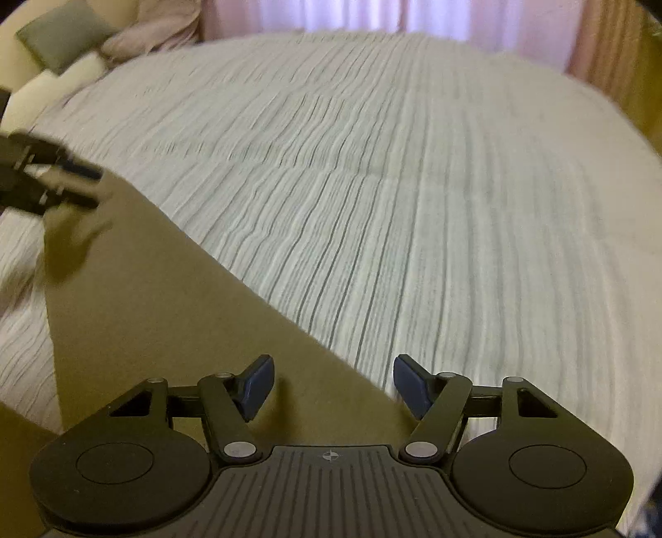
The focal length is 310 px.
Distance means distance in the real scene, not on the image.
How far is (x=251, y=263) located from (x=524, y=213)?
0.253m

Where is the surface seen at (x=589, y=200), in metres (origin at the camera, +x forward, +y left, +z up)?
(0.259, -0.302, 0.101)

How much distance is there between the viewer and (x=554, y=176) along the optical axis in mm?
281

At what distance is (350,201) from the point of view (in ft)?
0.880

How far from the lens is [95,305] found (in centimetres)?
20.0

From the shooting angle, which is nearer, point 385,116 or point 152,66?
point 385,116

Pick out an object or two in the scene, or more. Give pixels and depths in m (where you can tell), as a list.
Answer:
- grey pillow (62, 37)
- bedspread (455, 206): 0.258 m
- white pillow (54, 86)
- pink pillow (157, 29)

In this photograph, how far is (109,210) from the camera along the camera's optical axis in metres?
0.259

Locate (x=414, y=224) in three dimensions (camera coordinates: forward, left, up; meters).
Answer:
(0.248, -0.068, 0.051)

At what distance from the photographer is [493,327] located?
192mm

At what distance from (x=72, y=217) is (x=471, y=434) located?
0.418 m

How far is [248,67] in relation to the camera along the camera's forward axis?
0.528 meters

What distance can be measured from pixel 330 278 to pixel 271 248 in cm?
5.7

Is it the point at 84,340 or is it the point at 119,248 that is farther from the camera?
the point at 119,248

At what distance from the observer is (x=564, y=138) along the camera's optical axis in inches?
13.31

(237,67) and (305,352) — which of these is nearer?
(305,352)

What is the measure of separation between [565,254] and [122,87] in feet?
3.577

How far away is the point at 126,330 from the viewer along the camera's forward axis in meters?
0.189
